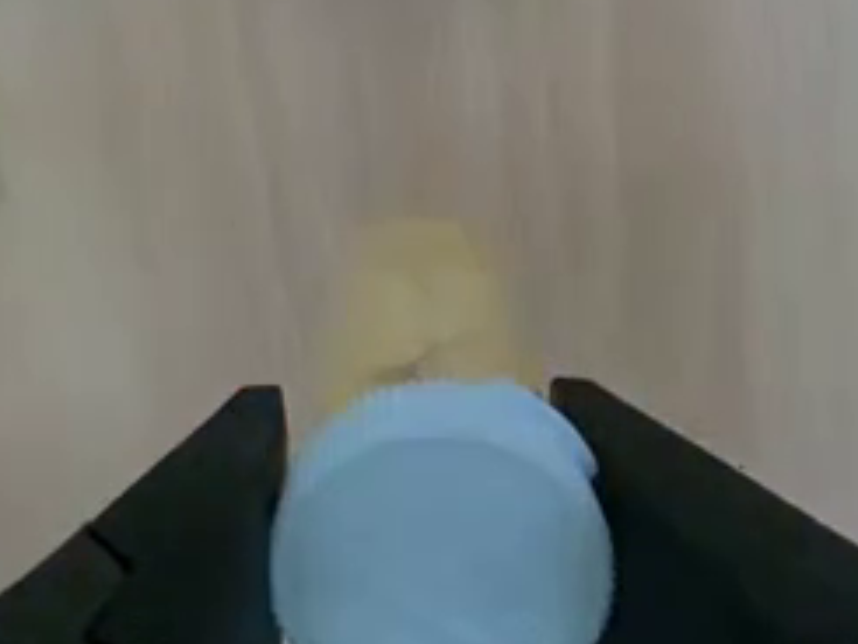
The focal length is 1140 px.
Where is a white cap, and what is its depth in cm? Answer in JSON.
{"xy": [443, 530], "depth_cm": 8.1}
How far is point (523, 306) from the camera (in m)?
0.158
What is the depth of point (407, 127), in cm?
15.3
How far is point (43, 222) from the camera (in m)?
0.164
